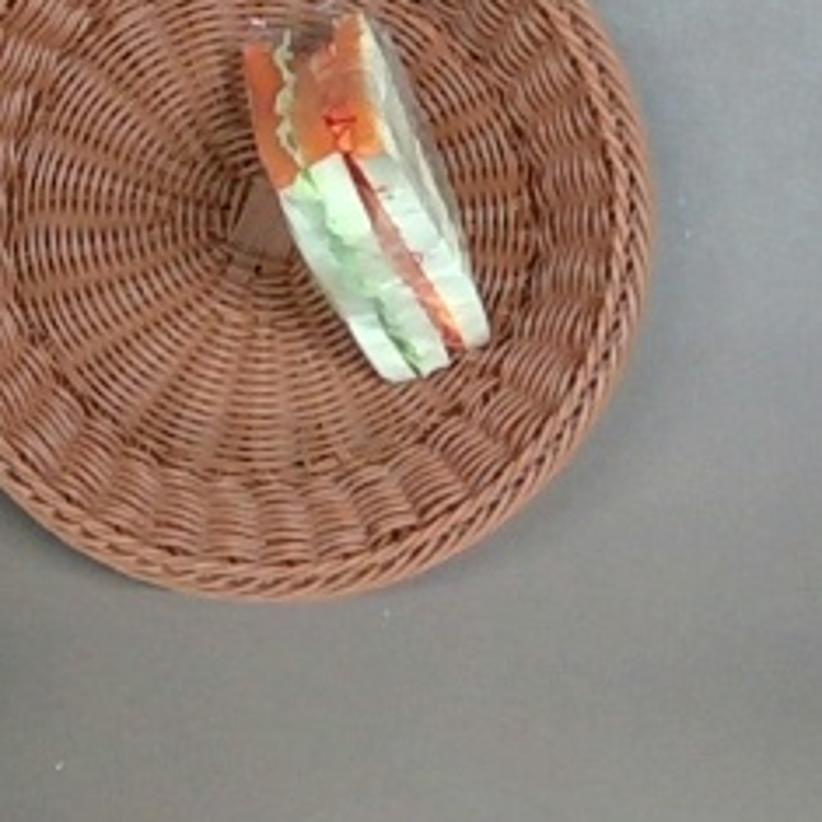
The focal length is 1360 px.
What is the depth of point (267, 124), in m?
0.49
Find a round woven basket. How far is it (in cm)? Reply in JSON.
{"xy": [64, 260], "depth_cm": 56.1}
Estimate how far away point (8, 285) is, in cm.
55.8
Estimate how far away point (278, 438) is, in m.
0.57
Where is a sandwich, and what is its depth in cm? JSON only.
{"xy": [358, 194], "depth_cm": 46.6}
